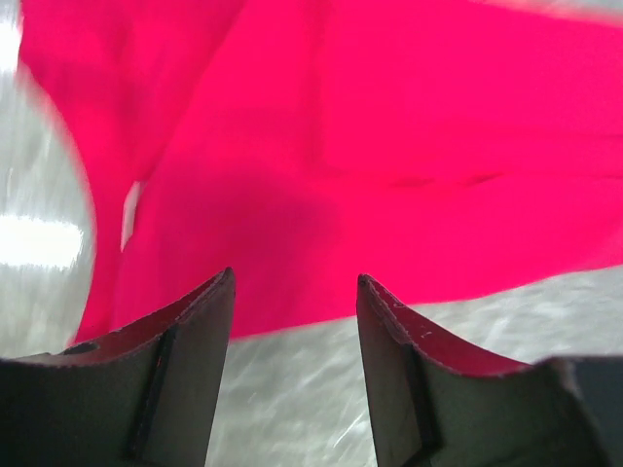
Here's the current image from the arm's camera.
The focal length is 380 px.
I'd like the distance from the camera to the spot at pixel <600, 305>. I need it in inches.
17.4

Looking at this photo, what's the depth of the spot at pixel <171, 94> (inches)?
7.7

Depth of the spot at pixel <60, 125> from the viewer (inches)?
7.6

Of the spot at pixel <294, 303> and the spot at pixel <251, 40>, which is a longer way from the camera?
spot at pixel <294, 303>

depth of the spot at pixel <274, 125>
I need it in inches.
8.8

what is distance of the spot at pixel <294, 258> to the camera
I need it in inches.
10.0

